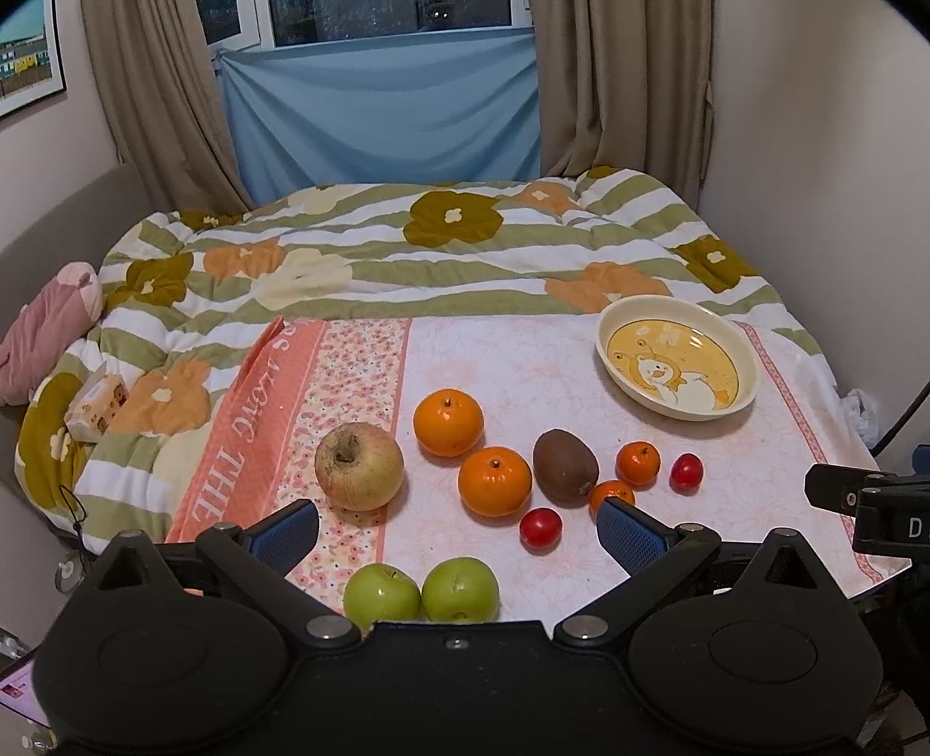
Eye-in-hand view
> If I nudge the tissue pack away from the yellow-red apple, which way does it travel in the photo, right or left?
Left
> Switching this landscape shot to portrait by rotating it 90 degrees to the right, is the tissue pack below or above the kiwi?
Above
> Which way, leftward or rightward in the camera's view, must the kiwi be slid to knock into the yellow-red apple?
Leftward
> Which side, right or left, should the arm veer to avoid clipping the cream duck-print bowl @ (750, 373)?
Left
